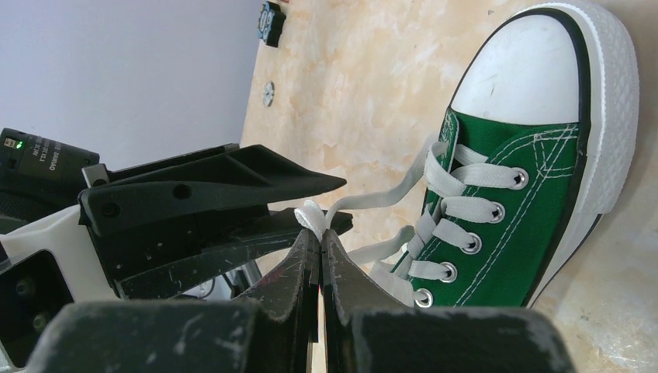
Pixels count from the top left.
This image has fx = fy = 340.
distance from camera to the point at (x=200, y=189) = 16.1 cm
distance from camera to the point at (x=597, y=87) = 13.0 cm
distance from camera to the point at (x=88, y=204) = 14.7 cm
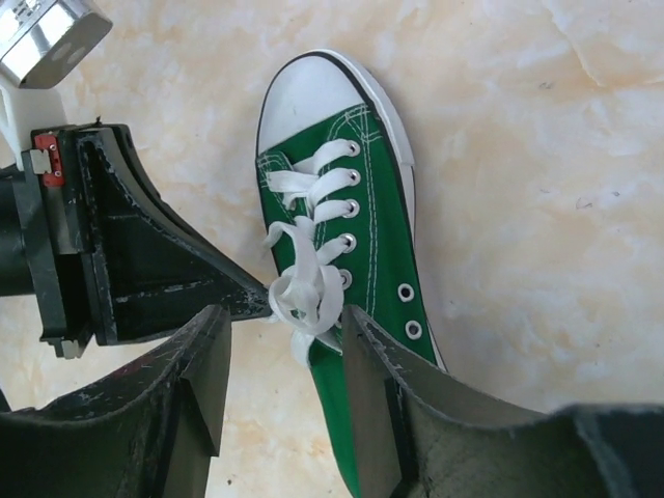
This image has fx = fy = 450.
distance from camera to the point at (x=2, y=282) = 18.4 cm
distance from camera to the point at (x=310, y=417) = 26.3 cm
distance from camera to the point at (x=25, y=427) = 3.8 cm
